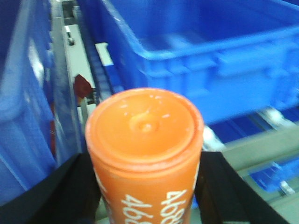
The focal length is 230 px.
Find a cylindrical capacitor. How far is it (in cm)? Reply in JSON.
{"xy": [145, 135], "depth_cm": 8.6}
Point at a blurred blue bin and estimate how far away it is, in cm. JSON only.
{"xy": [210, 51], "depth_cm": 32.7}
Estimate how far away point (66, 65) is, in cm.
56.8
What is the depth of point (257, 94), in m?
0.43
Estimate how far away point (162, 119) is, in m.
0.09
